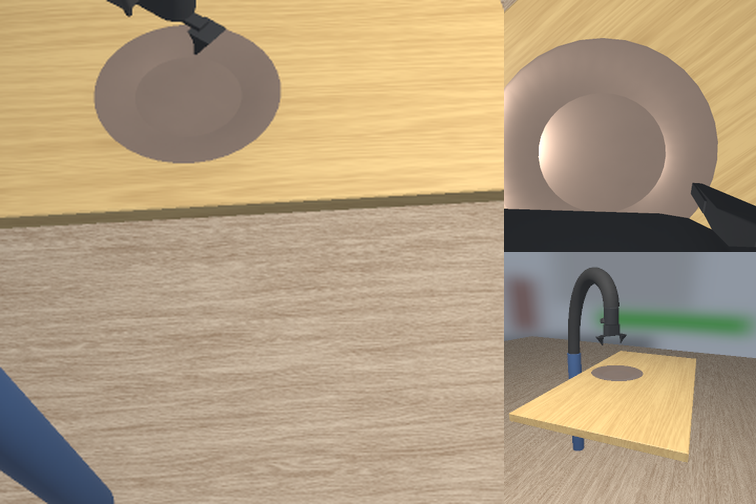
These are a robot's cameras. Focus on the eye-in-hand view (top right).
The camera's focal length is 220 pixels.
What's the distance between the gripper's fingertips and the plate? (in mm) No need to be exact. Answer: about 150mm
